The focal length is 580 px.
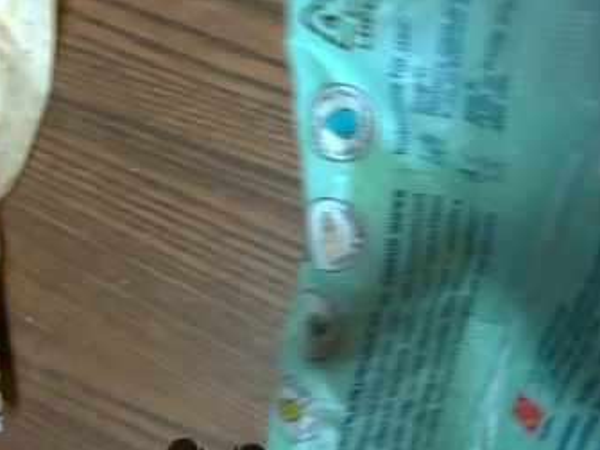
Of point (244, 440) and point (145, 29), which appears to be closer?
point (145, 29)

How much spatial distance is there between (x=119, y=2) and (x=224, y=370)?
0.101m

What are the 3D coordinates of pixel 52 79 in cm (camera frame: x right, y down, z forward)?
(-6.6, -3.9, 15.1)

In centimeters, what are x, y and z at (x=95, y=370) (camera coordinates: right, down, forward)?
(-7.1, 5.1, 19.3)

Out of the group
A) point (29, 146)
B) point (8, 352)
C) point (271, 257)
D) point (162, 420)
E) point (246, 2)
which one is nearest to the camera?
point (246, 2)

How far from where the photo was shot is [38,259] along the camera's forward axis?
183 mm

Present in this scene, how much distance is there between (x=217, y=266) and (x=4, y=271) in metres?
0.093

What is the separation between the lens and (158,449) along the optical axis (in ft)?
0.639

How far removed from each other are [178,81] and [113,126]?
0.083 feet

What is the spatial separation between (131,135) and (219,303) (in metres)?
0.050

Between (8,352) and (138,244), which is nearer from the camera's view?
(138,244)

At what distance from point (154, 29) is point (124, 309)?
85mm

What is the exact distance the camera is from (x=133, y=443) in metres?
0.200

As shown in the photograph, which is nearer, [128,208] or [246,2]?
[246,2]

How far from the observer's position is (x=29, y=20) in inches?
5.61

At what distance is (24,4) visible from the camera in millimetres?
141

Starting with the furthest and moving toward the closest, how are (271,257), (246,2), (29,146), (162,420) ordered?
(162,420) > (29,146) > (271,257) > (246,2)

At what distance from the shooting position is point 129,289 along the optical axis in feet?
0.557

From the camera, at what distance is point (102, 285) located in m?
0.175

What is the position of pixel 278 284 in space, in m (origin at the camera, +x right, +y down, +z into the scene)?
(-0.006, 0.015, 0.146)

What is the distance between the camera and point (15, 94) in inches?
6.04

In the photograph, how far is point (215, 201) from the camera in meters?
0.144
